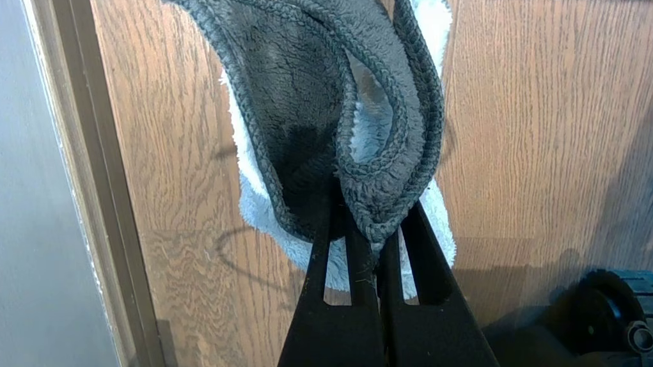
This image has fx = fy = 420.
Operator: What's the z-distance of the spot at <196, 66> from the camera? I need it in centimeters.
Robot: It's roughly 45.4 centimeters from the lens.
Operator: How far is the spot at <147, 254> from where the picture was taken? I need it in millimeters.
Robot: 549 millimeters from the camera.
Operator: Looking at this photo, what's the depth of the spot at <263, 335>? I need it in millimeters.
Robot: Close to 594 millimeters.
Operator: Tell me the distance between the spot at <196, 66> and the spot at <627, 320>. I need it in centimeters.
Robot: It comes to 53.2 centimeters.
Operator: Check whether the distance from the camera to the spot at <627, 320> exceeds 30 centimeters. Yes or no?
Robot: Yes
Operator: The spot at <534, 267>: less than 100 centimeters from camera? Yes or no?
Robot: Yes
